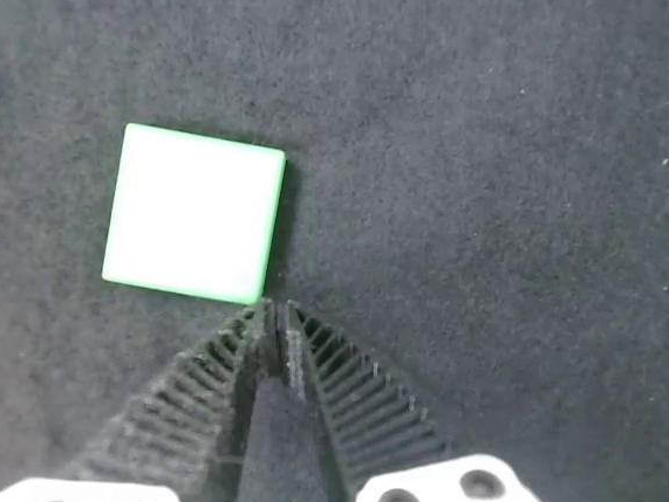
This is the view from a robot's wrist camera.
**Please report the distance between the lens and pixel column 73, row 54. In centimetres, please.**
Approximately 12.6 centimetres

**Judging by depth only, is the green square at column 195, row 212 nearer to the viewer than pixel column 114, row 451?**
Nope

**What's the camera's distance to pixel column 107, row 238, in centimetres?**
Approximately 13.0 centimetres

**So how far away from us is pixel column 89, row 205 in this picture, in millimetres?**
Approximately 129 millimetres

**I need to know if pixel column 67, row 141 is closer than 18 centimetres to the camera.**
Yep

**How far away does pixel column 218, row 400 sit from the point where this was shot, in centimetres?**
Approximately 9.2 centimetres

